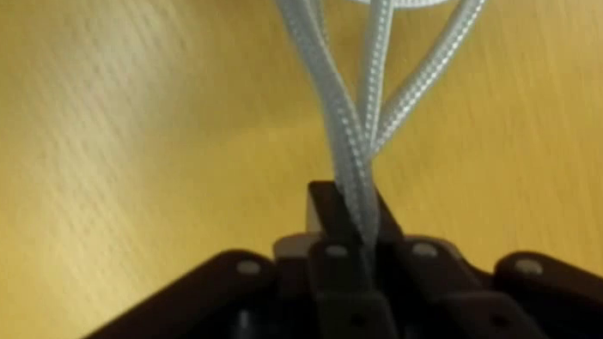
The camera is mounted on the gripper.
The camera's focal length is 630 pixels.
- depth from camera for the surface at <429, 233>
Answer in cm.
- It's roughly 28.2 cm from the lens.
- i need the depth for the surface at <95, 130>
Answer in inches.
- 9.5 in or so.
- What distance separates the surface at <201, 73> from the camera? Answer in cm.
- The depth is 23.4 cm.
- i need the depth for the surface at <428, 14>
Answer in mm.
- Maybe 228 mm.
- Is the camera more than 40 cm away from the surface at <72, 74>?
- nope
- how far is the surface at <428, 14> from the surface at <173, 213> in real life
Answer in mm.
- They're about 129 mm apart.
